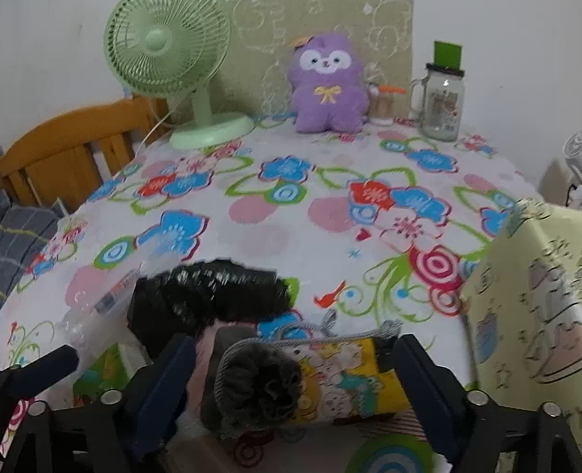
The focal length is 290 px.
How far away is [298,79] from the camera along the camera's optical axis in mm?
470

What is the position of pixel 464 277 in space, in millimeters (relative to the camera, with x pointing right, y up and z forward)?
(145, -31, 209)

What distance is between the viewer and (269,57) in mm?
530

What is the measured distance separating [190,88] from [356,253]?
0.378m

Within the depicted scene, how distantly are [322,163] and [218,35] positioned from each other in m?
0.254

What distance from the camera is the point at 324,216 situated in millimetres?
286

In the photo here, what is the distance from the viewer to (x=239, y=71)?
1.816 ft

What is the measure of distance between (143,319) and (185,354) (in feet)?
0.238

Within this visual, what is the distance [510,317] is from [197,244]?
25.6 cm

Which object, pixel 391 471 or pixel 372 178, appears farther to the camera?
pixel 372 178

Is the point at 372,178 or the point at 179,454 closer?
the point at 179,454

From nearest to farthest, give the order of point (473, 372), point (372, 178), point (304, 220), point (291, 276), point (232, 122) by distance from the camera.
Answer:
point (473, 372) < point (291, 276) < point (304, 220) < point (372, 178) < point (232, 122)

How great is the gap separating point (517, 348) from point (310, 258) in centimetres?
17.2

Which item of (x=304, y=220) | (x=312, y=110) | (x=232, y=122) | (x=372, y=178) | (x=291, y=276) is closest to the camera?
(x=291, y=276)

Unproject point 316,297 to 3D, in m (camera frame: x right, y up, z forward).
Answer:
(0.019, -0.045, 0.208)

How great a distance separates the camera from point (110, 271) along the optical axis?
0.247 metres

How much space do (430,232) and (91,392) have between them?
0.962 feet

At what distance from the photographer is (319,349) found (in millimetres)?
149

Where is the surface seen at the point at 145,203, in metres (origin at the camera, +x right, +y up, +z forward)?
(-0.188, 0.046, 0.343)

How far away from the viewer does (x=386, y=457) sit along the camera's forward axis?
4.52 inches

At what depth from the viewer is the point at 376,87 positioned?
480 mm

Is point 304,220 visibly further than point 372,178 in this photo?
No

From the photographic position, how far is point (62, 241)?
11.75 inches
